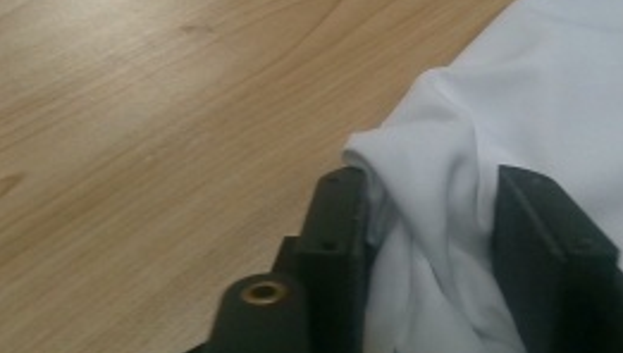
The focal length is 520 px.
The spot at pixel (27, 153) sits 5.1 in from the camera.
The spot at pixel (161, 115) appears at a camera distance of 5.3 in.
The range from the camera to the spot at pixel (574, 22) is 5.5 in.
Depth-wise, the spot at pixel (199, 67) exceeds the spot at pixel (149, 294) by 1.3 in.
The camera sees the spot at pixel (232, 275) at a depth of 4.4 in.
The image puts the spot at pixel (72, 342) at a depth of 4.2 in.
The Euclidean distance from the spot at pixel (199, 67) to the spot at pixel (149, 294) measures 2.5 in.
